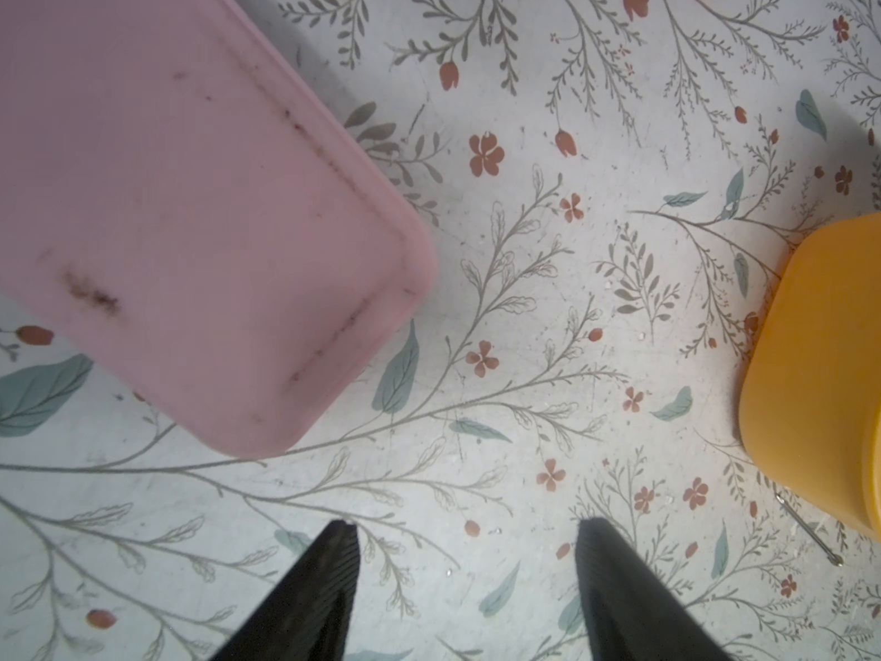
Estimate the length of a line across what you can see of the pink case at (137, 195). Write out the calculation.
Physical size ≈ 8.8 cm
Edge pixels: (43, 322), (260, 32)
Size in the image = √((260 − 43)² + (322 − 32)²) = 362 px
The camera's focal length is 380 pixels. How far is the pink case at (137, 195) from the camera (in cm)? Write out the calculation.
Distance = focal length × physical size ÷ size in the image = 380 × 8.8 ÷ 362 = 9.2 cm
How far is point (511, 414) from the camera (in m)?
0.166
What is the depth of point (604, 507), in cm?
18.4
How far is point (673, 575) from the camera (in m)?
0.201
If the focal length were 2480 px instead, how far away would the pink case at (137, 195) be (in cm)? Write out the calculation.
Distance = focal length × physical size ÷ size in the image = 2480 × 8.8 ÷ 362 = 60.3 cm
